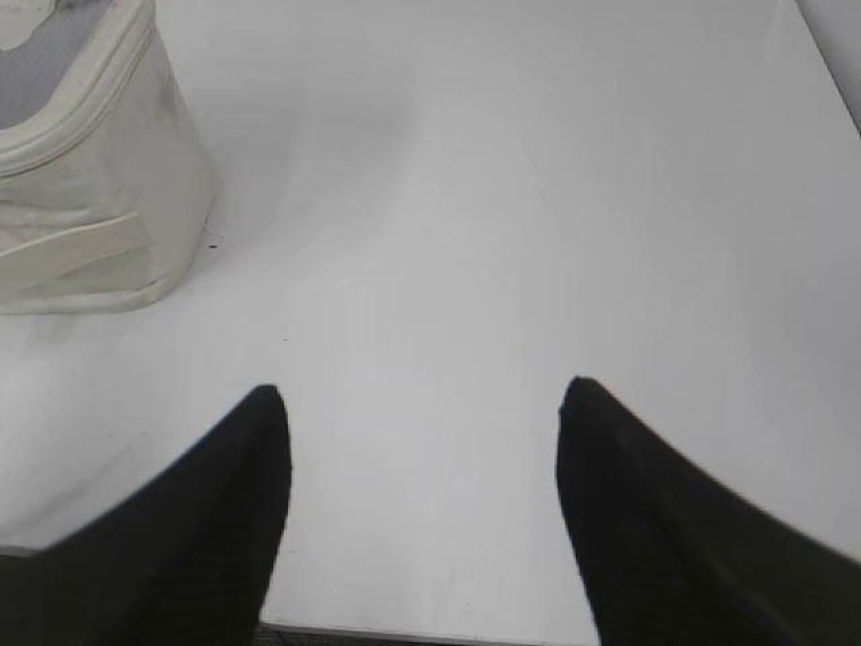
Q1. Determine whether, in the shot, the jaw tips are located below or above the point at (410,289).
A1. Below.

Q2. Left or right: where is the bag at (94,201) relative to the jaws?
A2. Left.

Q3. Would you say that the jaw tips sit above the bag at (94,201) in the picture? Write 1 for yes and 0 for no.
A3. 0.

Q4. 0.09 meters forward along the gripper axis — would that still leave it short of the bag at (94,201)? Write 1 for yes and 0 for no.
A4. 1

